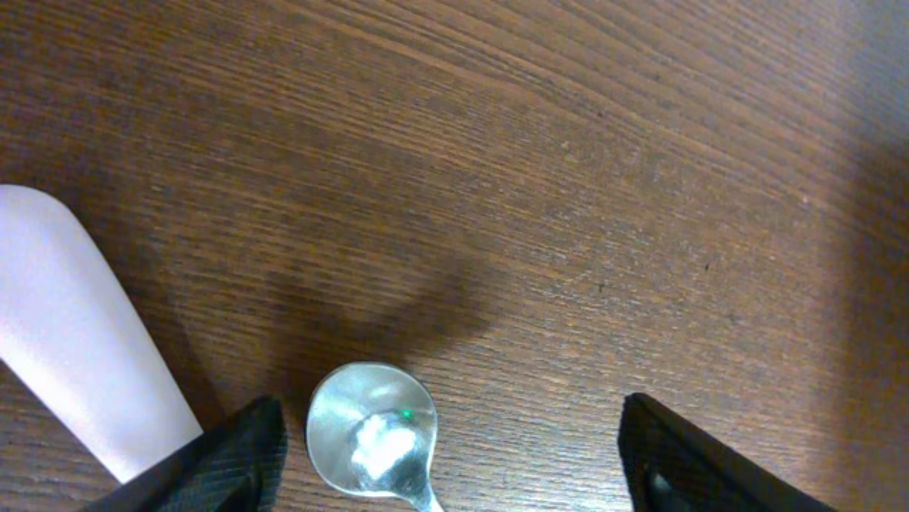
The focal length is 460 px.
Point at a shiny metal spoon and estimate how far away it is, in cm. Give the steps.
Location: (371, 421)
Endpoints: (307, 442), (435, 435)
Size in pixels = √((435 - 307)² + (442 - 435)²) = 128 px
Real size ≈ 2.7 cm
Distance = focal length × real size / size in pixels = 460 × 2.7 / 128 = 9.7 cm
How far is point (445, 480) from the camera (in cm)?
11.1
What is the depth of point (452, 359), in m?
0.114
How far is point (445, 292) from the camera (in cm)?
11.5
